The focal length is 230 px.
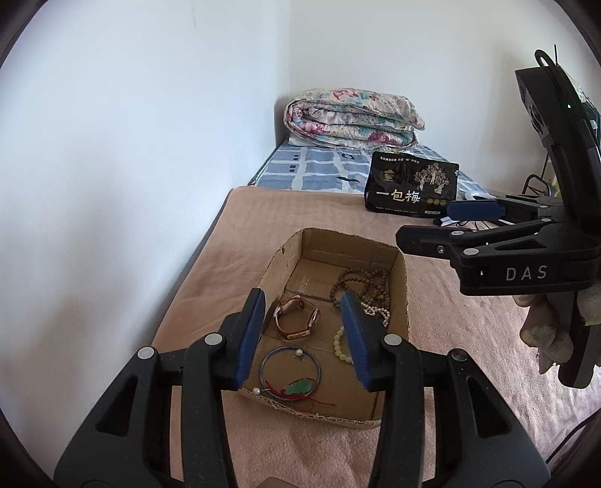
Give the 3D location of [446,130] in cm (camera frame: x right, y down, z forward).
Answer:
(111.3, -81.8, 138.9)

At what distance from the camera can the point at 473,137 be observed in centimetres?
137.6

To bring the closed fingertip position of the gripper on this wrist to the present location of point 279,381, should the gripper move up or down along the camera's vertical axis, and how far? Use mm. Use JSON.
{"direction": "down", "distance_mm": 126}

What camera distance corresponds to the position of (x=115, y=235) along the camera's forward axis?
210mm

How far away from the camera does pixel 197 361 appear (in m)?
0.06

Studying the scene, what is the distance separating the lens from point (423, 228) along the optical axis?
12.5 centimetres

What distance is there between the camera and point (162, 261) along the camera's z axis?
1.027ft

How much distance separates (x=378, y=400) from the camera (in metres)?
0.20

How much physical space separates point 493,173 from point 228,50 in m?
2.22

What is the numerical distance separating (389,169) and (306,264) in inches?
11.84

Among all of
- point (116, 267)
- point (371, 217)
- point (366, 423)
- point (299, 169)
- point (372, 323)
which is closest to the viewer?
point (372, 323)

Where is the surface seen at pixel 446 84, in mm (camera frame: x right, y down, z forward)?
(1072, -1129, 1182)

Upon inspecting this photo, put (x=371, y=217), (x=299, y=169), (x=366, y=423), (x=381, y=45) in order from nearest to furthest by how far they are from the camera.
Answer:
(x=366, y=423), (x=371, y=217), (x=299, y=169), (x=381, y=45)

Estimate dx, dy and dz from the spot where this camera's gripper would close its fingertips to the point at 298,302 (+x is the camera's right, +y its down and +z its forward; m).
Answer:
(-0.003, 0.054, 0.174)

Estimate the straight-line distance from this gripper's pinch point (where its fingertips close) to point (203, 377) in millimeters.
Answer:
79

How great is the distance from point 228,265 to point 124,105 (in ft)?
0.98

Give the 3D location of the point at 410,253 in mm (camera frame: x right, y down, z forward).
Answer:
(70, 11, 136)

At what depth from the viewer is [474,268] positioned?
80 mm

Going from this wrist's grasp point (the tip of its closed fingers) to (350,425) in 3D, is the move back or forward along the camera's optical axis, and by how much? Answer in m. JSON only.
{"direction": "forward", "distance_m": 0.022}

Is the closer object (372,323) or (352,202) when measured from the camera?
(372,323)

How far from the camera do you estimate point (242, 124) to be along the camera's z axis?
612 millimetres

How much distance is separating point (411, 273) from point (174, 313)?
389 millimetres

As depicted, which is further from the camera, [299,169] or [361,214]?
[299,169]

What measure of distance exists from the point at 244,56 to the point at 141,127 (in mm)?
482

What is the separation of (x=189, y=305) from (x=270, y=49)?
102.1 cm

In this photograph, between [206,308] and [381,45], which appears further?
[381,45]

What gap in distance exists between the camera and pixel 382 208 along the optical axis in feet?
1.77
